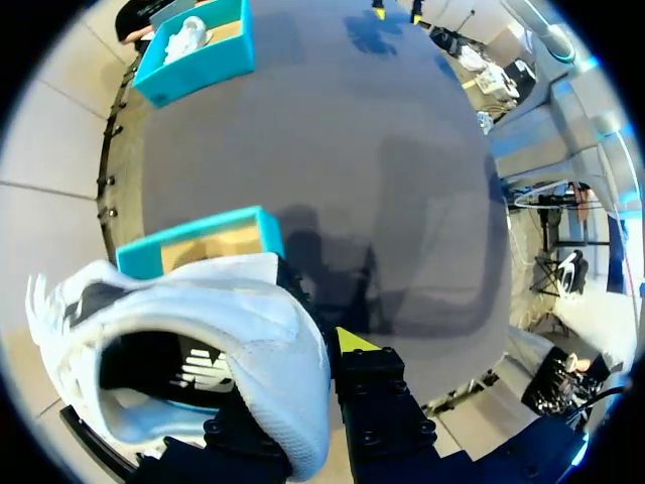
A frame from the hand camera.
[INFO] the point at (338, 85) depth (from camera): 40.9 cm
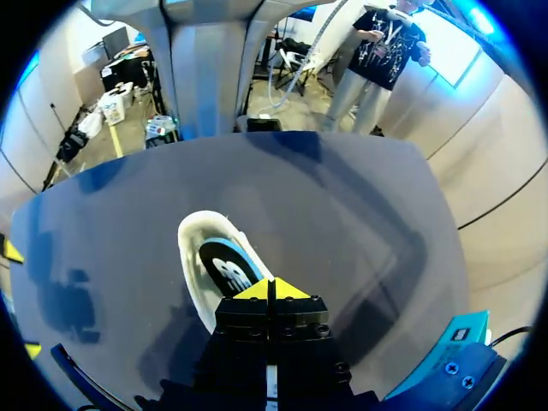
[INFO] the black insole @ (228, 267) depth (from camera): 16.0 cm
